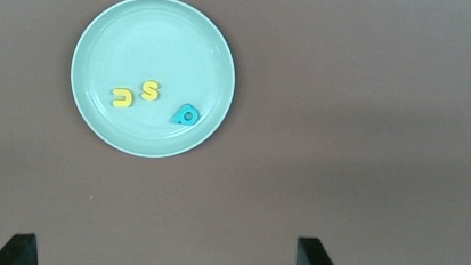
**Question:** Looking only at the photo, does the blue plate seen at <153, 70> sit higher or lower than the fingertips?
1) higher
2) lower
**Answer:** 1

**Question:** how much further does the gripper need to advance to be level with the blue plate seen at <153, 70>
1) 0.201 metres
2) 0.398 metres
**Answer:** 2

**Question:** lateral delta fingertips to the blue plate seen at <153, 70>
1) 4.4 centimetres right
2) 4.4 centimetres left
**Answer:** 2

